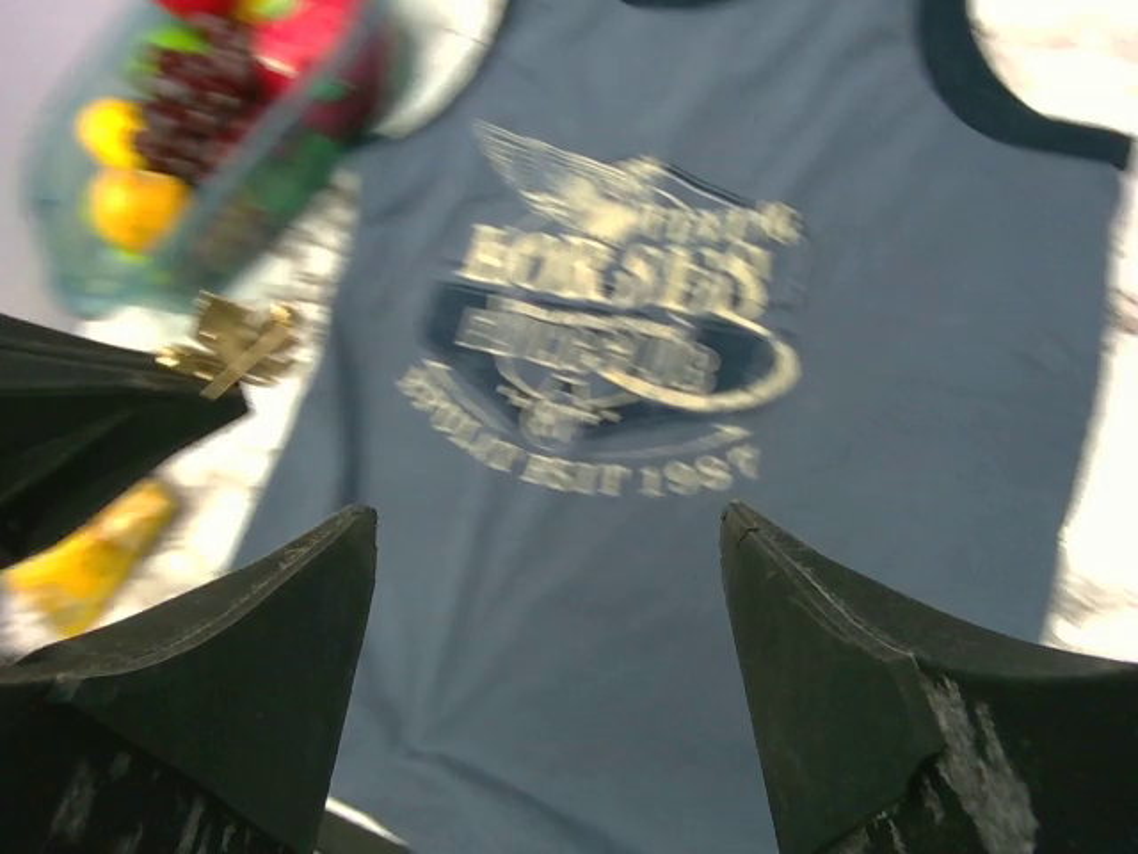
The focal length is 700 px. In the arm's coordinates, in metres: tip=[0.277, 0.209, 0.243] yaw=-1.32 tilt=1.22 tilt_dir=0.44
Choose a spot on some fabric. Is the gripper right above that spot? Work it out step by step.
Fabric: pixel (760, 253)
Going straight down, the gripper lands at: (769, 593)
Gap right in the picture ≈ 0.014 m
Gap up in the picture ≈ 0.176 m
Picture right, in the arm's axes = (cos(yaw), sin(yaw)) = (cos(-1.32), sin(-1.32)) = (0.248, -0.969)
Picture up, in the arm's axes = (-sin(yaw), cos(yaw)) = (0.969, 0.248)
Move = gap right × picture right + gap up × picture up = 0.014 × (0.248, -0.969) + 0.176 × (0.969, 0.248) = (0.174, 0.030) m
Goal = tip + move = (0.277, 0.209) + (0.174, 0.030) = (0.451, 0.239) m
Length of the move = √(0.174² + 0.030²) = 0.177 m
Lined up (within 0.02 m)? 0.177 ≥ 0.02, so no
